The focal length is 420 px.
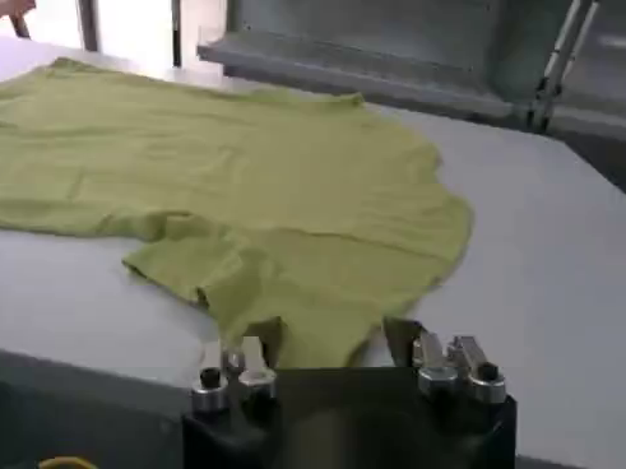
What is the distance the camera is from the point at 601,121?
1.191 meters

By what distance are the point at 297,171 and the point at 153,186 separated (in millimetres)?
136

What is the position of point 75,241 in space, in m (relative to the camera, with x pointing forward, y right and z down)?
(0.281, -0.156, 0.005)

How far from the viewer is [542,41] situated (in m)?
1.101

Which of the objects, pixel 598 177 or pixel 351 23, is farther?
pixel 351 23

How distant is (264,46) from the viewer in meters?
1.312

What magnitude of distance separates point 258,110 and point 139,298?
1.245ft

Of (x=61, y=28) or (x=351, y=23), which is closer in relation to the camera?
(x=351, y=23)

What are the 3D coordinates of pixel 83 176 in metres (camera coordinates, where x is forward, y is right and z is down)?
(0.347, -0.186, -0.047)

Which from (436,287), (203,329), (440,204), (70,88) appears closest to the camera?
(203,329)

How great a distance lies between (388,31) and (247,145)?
1197 millimetres

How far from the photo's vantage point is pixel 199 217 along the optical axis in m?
0.298

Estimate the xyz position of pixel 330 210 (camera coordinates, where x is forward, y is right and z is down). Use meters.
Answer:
(0.359, 0.015, -0.020)

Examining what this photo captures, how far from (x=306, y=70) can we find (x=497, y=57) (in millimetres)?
693

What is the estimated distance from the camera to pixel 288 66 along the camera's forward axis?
1184 mm

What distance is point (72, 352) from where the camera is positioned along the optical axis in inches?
8.14

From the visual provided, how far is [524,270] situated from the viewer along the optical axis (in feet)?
1.074

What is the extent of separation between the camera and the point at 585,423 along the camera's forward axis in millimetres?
209

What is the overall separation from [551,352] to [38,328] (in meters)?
0.288

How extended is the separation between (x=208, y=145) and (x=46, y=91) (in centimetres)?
23.5

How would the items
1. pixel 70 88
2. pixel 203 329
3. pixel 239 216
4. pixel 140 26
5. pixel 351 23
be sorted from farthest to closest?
pixel 140 26 → pixel 351 23 → pixel 70 88 → pixel 239 216 → pixel 203 329

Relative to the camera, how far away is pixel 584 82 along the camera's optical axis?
1.421 m

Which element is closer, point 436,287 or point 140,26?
point 436,287
